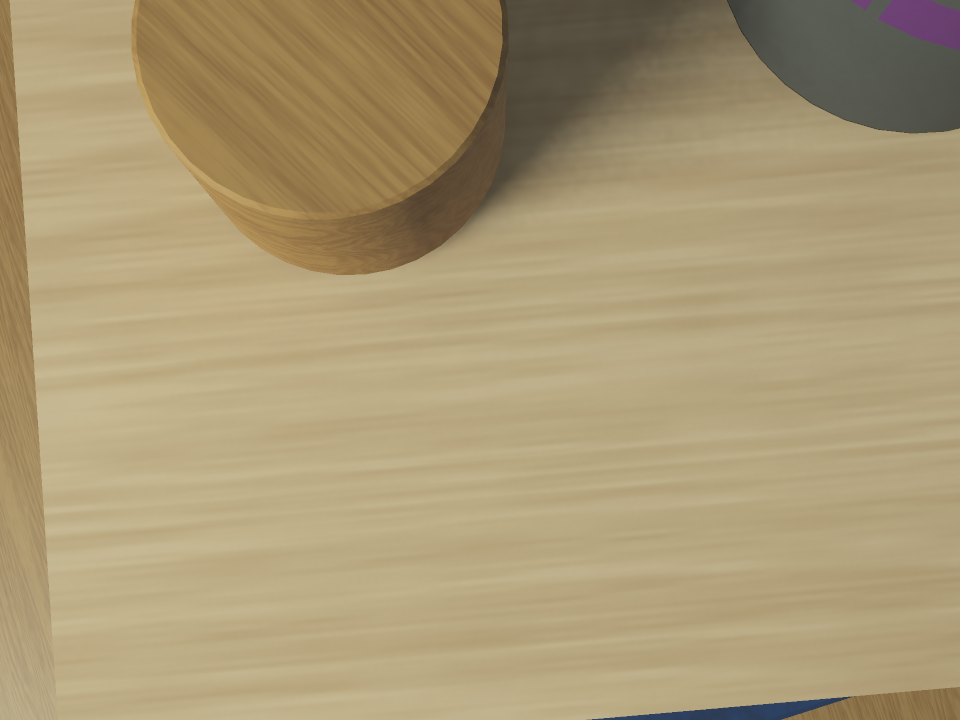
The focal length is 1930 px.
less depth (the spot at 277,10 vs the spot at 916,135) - The spot at 277,10.
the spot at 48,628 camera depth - 1517 millimeters.
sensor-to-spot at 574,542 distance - 318 millimeters.
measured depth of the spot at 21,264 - 1543 millimeters.
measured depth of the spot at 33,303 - 321 millimeters.
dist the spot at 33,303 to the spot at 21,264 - 1258 millimeters.
